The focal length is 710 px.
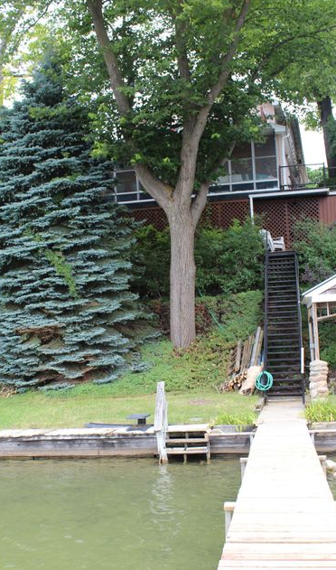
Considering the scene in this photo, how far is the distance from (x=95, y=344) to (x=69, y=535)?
1170 centimetres

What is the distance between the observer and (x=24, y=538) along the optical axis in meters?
9.39

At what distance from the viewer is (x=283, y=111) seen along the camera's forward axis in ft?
98.9

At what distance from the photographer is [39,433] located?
14681mm

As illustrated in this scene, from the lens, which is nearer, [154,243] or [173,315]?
[173,315]

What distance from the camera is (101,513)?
1046cm

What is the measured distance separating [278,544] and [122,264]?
15840 millimetres

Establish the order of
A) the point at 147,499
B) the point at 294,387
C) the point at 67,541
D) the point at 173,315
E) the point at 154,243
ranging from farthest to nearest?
the point at 154,243 → the point at 173,315 → the point at 294,387 → the point at 147,499 → the point at 67,541

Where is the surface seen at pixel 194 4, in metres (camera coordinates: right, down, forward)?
(0.70, -7.38, 19.15)

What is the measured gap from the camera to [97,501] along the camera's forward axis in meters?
11.1

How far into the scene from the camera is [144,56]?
72.9ft

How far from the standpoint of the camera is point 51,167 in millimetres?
22067

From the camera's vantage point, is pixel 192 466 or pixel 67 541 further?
pixel 192 466

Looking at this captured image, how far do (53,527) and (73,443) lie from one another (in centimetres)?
437

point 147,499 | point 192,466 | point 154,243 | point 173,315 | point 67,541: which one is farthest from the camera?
point 154,243

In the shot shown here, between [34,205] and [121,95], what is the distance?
4.32 metres

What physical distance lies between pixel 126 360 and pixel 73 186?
5669 mm

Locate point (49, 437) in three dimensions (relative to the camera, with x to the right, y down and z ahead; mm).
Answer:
(-2412, 3098, 14347)

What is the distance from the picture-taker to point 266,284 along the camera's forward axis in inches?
902

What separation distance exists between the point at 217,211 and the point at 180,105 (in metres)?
6.91

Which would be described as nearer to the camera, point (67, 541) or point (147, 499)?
point (67, 541)

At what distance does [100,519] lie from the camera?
33.2 feet

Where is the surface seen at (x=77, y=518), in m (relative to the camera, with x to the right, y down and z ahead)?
(-1.32, 3.40, 10.23)
